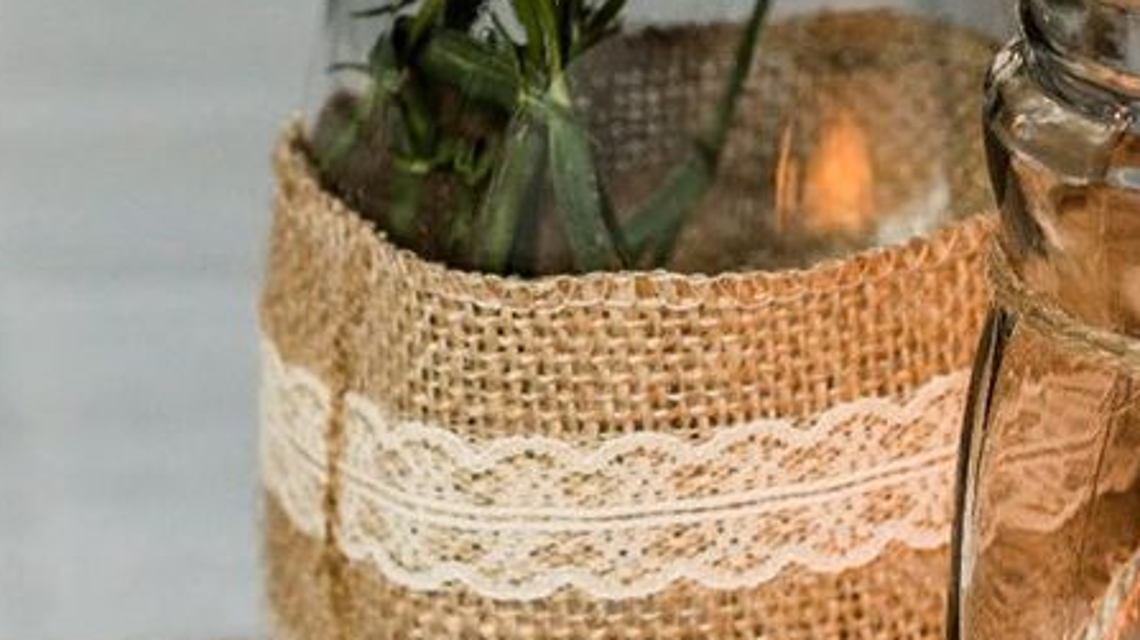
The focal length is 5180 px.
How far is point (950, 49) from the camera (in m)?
0.597
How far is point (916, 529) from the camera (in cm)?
57.9
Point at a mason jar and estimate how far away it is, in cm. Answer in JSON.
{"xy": [659, 179], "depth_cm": 59.4}
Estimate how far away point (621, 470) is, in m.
0.566
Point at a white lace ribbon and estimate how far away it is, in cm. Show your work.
Pixel: (610, 490)
Endpoints: (269, 490), (950, 498)
Size in the image = sqrt((950 - 269)^2 + (498 - 490)^2) = 681 px
Actual size: about 7.5 cm
Depth = focal length * actual size / size in the image = 5180 * 7.5 / 681 = 57.0 cm
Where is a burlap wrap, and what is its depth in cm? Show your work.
Pixel: (610, 490)
Endpoints: (269, 470), (950, 513)
Size in the image = sqrt((950 - 269)^2 + (513 - 470)^2) = 682 px
Actual size: about 7.5 cm
Depth = focal length * actual size / size in the image = 5180 * 7.5 / 682 = 57.0 cm
